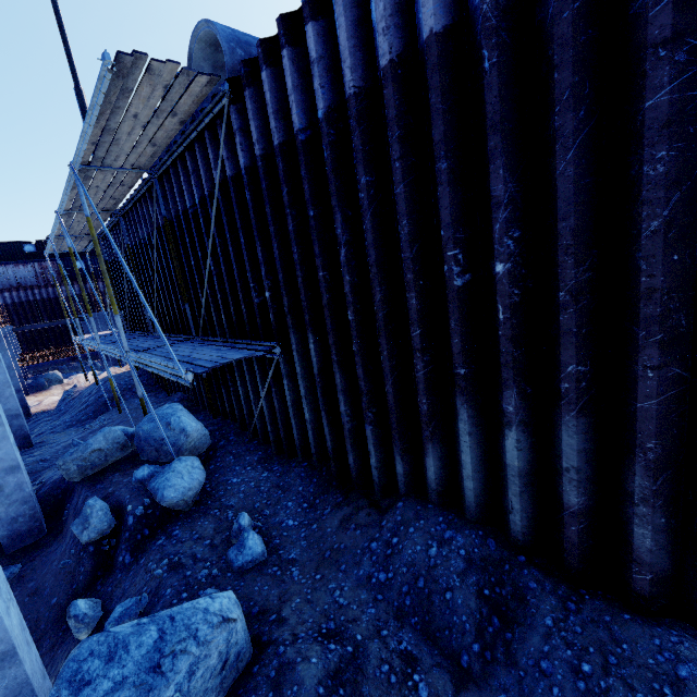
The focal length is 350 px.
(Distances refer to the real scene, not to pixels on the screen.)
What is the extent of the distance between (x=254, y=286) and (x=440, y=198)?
3938mm

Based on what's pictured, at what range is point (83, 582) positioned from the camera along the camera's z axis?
223 inches

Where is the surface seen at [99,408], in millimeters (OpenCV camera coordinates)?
(-9115, 2214, 12766)

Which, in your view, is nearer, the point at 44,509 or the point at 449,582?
the point at 449,582

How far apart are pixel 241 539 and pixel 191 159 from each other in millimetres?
6859

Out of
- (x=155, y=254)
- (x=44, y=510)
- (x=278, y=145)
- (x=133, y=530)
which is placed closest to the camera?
(x=278, y=145)

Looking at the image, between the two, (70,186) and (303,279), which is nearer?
(303,279)

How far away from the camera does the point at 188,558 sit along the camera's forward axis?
5004 millimetres

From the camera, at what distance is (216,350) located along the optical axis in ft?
21.4

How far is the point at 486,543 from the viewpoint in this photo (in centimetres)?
374

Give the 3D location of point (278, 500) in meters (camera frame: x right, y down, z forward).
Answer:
(-1.19, 2.58, 5.93)

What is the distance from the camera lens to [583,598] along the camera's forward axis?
10.4 ft

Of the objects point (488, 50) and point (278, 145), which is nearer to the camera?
point (488, 50)

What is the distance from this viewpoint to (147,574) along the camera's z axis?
5.00 meters

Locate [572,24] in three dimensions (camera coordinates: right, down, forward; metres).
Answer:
(1.49, -2.16, 2.32)

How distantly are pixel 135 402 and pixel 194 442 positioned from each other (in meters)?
6.21

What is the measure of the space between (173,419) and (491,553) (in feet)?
20.8

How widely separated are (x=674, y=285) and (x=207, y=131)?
6825mm

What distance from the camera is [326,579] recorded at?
414cm

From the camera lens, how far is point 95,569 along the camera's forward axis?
5.76 meters

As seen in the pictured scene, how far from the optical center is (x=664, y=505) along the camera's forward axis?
2.68m

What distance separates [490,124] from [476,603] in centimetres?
433

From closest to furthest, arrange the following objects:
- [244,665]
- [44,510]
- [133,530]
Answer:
1. [244,665]
2. [133,530]
3. [44,510]
